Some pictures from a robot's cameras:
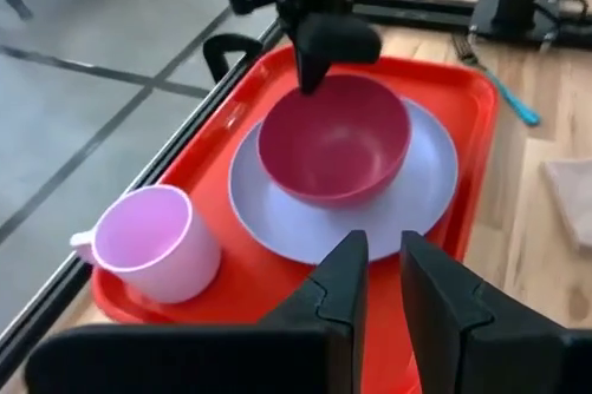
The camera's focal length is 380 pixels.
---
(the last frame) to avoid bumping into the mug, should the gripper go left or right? Right.
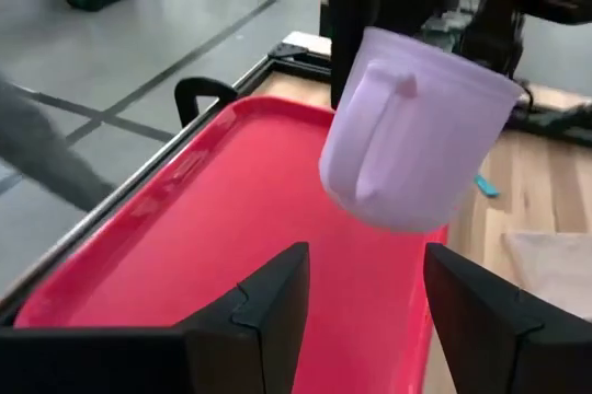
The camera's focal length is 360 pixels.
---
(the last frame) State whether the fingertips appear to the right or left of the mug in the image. Left.
